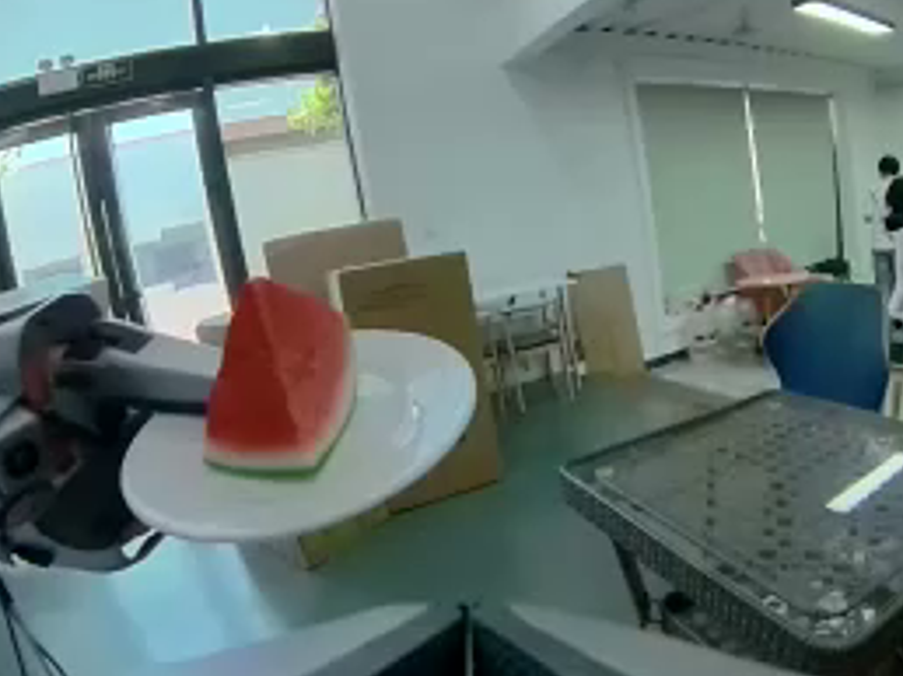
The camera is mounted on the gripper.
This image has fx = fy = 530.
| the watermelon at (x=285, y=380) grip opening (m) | 0.05 |
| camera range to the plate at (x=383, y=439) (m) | 0.19 |
